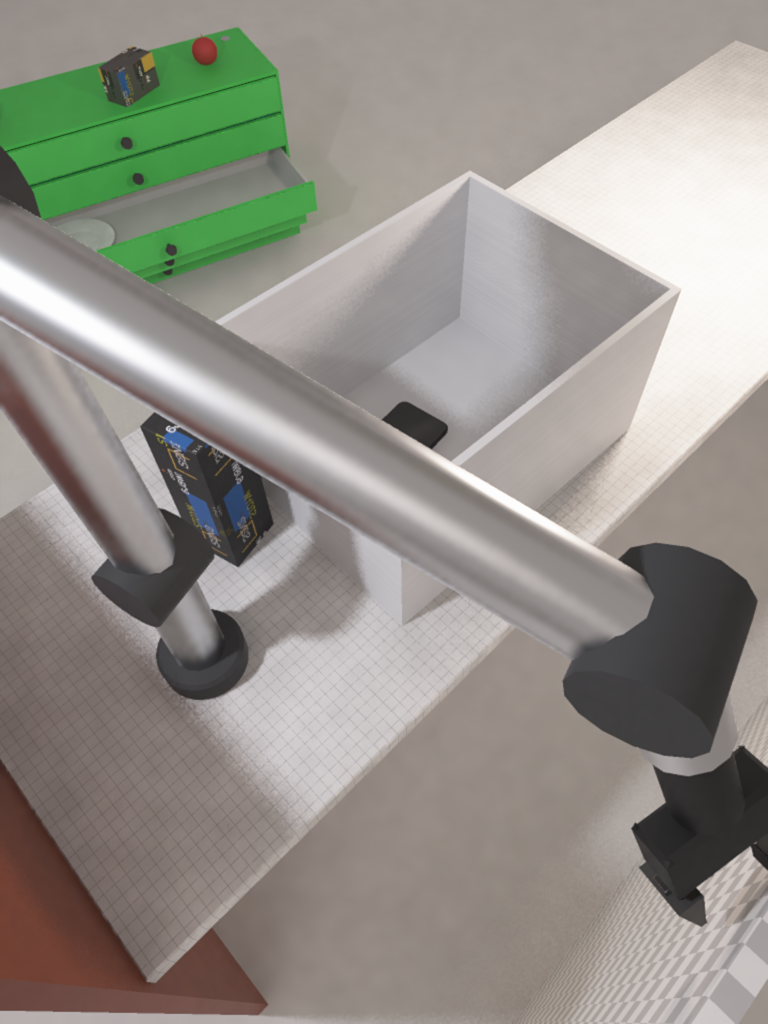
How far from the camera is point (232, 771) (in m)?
0.729

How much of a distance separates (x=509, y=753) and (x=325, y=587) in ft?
2.290

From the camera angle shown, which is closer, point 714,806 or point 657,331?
point 714,806

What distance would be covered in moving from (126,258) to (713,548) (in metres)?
1.507

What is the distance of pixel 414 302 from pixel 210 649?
516 millimetres

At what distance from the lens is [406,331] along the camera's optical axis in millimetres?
1002

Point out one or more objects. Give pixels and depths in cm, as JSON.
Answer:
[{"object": "box", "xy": [210, 489], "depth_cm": 73.2}]

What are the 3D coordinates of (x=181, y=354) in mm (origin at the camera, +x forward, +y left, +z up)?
(338, 91, 71)

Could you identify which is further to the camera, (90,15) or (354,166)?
(90,15)

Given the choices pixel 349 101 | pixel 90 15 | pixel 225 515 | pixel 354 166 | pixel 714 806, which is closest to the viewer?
pixel 714 806

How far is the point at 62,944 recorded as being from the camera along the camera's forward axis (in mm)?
521

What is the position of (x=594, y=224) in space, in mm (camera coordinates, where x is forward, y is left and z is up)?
(1190, -333, 455)

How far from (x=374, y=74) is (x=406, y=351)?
2.195m

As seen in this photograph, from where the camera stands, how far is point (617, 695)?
33.4 centimetres

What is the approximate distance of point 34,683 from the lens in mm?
785

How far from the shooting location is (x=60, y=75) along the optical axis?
1.862 m

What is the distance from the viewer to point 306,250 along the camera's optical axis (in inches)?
86.05

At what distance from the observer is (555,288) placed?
89.8 cm
